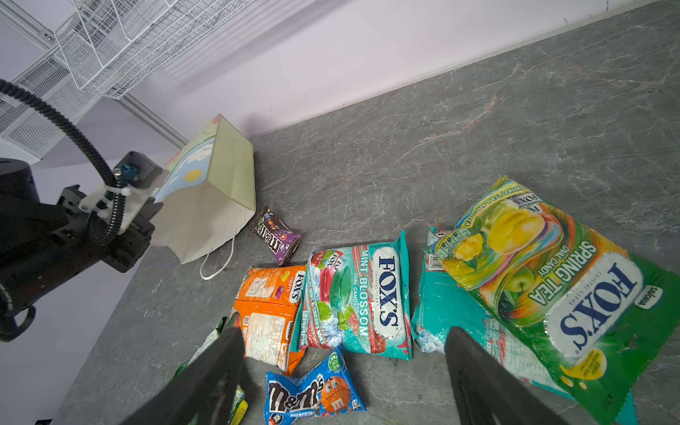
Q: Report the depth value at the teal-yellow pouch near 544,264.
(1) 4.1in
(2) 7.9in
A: (2) 7.9in
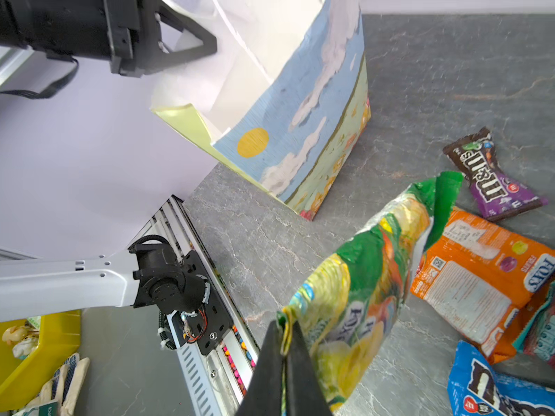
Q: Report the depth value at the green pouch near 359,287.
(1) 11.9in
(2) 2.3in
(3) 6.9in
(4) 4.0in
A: (4) 4.0in
